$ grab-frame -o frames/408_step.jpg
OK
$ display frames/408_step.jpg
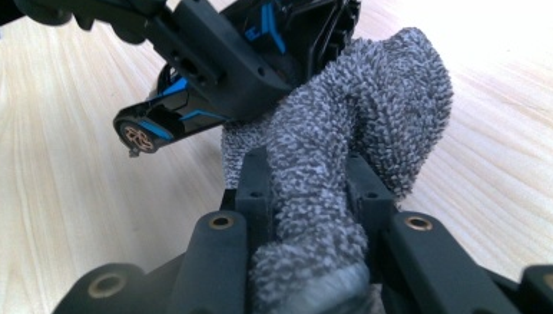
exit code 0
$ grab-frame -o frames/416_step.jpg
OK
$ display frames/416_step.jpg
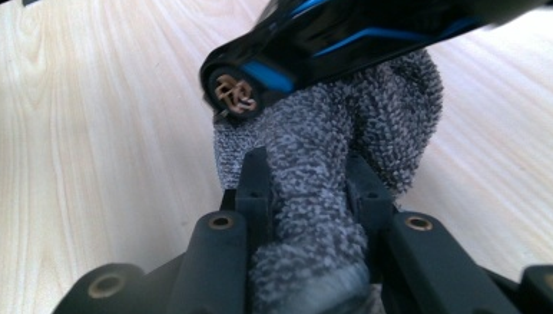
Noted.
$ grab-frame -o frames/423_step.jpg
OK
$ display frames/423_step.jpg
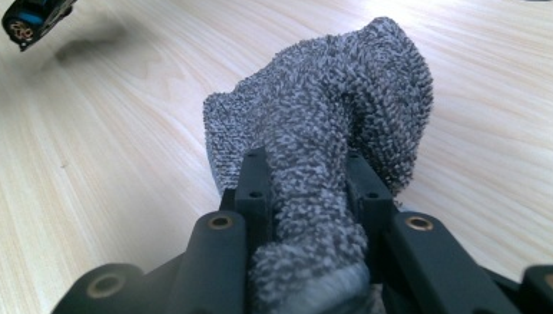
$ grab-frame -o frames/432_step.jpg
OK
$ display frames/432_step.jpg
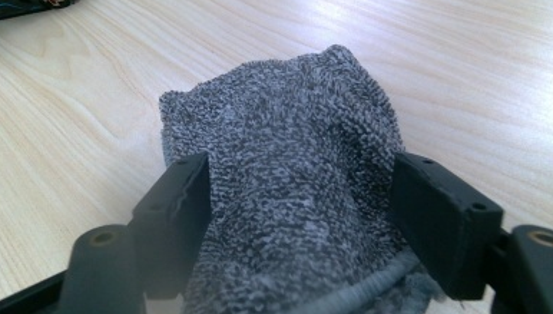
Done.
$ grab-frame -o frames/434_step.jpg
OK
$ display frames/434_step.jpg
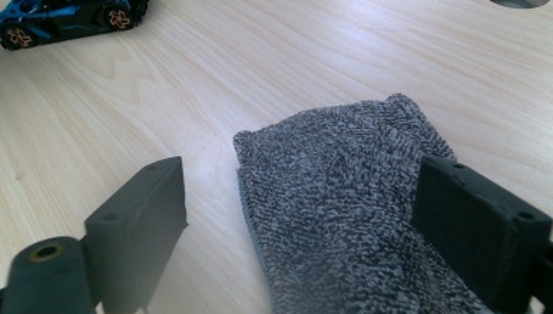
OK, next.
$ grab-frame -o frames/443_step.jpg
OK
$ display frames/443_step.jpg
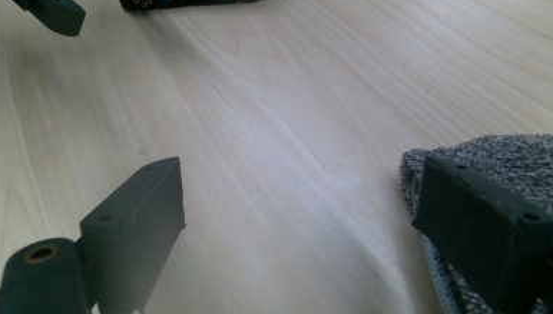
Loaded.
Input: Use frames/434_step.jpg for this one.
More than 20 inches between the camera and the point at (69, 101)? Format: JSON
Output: {"answer": false}
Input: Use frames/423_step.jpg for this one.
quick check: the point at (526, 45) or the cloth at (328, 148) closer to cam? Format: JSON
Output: {"answer": "cloth at (328, 148)"}
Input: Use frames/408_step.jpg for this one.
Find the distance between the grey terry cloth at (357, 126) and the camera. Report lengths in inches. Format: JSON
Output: {"answer_in": 4.0}
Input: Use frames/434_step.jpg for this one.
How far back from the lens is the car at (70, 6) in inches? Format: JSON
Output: {"answer_in": 10.2}
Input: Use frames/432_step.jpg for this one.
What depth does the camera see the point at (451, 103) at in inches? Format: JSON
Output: {"answer_in": 6.6}
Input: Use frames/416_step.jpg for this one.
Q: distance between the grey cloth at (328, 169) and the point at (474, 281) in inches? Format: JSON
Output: {"answer_in": 1.6}
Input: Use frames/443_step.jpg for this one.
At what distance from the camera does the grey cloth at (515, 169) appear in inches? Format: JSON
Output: {"answer_in": 4.9}
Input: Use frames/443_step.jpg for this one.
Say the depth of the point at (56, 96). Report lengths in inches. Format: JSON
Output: {"answer_in": 8.7}
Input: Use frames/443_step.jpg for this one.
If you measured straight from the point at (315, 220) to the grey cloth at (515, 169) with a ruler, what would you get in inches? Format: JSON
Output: {"answer_in": 3.4}
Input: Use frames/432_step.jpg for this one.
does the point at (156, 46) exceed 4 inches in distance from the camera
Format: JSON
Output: {"answer": true}
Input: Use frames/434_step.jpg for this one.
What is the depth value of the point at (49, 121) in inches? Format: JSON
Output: {"answer_in": 8.8}
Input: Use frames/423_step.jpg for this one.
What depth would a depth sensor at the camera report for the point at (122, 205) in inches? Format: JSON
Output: {"answer_in": 7.6}
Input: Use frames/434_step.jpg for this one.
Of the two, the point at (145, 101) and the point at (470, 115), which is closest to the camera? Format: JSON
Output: {"answer": "point at (470, 115)"}
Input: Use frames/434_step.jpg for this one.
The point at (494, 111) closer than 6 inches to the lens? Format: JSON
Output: {"answer": false}
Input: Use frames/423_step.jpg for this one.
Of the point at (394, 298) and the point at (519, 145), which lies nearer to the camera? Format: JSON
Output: {"answer": "point at (394, 298)"}
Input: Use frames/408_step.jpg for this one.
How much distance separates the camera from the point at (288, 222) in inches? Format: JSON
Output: {"answer_in": 3.0}
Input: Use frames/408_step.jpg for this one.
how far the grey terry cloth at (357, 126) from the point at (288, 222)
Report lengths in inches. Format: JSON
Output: {"answer_in": 1.7}
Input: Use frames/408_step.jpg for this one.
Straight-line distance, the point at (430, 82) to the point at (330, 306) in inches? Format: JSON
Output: {"answer_in": 3.3}
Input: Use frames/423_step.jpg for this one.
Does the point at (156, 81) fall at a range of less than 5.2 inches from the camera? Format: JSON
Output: {"answer": false}
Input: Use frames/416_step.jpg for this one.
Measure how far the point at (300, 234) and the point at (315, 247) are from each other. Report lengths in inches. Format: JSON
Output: {"answer_in": 0.2}
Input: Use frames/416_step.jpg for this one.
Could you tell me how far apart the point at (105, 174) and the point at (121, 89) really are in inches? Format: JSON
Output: {"answer_in": 3.2}
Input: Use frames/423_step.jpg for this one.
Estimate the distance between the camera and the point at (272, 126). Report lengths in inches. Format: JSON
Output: {"answer_in": 3.7}
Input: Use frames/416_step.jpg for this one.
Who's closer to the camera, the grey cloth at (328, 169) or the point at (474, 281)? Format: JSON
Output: {"answer": "point at (474, 281)"}
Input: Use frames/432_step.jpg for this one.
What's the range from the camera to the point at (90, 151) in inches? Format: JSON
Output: {"answer_in": 6.8}
